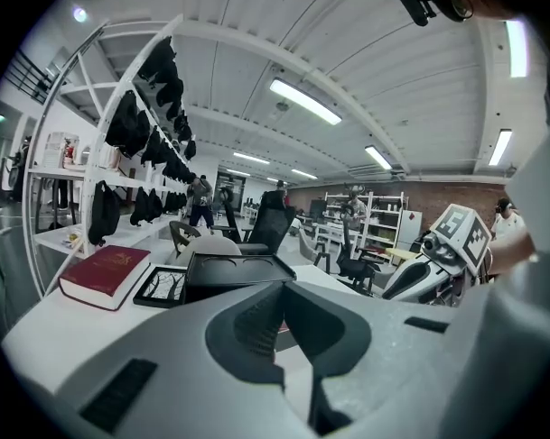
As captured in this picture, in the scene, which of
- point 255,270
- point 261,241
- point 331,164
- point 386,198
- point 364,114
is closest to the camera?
point 255,270

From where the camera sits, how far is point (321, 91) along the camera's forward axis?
1.52m

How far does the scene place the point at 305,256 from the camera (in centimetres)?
137.7

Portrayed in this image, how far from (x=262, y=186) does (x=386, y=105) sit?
4.06 metres

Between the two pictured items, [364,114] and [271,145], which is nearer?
[364,114]

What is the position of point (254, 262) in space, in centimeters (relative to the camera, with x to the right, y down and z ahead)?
(-5.8, 12.0, 36.7)

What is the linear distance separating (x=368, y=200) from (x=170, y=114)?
476.0 centimetres

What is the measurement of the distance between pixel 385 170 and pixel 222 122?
4.63 meters

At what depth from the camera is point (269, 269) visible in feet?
1.13

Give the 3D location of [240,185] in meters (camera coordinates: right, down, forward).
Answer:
(-1.245, -1.238, 4.763)

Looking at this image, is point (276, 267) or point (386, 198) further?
point (386, 198)

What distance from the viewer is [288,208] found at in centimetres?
106.1

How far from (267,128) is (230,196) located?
2467mm

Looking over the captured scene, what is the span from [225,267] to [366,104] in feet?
9.08

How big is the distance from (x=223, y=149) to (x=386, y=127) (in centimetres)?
454.8

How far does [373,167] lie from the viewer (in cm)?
340.6

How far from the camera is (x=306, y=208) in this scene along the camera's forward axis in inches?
196.52

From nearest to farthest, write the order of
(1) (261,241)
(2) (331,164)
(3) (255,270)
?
1. (3) (255,270)
2. (1) (261,241)
3. (2) (331,164)

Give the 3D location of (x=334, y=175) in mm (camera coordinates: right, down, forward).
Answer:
(2172, -1618, 4571)

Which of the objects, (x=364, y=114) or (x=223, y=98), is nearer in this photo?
(x=364, y=114)

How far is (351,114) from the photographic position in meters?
1.84

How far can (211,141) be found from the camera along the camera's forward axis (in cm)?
385.8

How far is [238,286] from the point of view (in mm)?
256
